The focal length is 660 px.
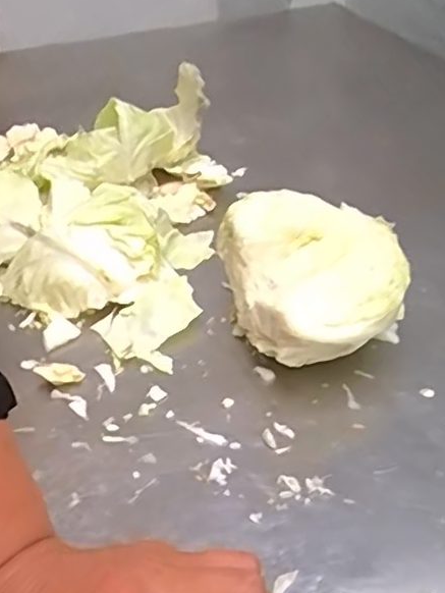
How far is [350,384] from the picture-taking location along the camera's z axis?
19.64 inches

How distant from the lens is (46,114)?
102.1 cm

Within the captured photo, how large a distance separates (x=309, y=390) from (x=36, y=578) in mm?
265

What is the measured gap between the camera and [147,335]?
21.14 inches

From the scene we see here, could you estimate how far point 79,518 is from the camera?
410 millimetres

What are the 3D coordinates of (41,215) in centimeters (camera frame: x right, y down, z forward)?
(-17.0, -7.6, 62.8)

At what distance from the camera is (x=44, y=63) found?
105.6cm

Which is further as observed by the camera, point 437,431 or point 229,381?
point 229,381

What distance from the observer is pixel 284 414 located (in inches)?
18.72

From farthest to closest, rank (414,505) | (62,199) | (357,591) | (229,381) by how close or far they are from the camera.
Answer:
(62,199), (229,381), (414,505), (357,591)

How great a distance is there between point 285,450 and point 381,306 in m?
0.125

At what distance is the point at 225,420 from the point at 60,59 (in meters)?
0.789

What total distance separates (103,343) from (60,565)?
26.0 cm

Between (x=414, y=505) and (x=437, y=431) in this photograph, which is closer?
(x=414, y=505)

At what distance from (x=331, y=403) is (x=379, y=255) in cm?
12.2

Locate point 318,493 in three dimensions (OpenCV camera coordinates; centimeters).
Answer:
(6.2, 12.8, 41.9)

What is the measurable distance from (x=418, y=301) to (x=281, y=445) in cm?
21.8

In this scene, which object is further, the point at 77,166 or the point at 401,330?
the point at 77,166

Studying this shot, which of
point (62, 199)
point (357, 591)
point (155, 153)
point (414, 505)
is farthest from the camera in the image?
point (155, 153)

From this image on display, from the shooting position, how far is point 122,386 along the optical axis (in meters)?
0.500

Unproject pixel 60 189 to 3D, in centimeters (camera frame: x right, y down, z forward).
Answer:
(-15.3, -10.2, 63.6)

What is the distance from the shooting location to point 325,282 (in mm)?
489

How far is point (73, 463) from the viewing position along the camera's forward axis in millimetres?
436
